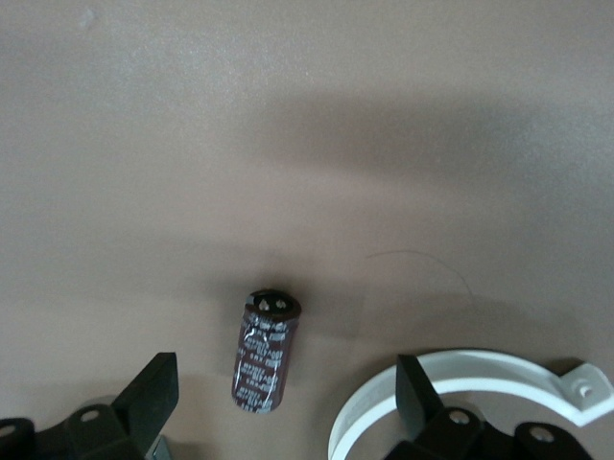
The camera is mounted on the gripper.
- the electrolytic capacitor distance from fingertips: 3 centimeters
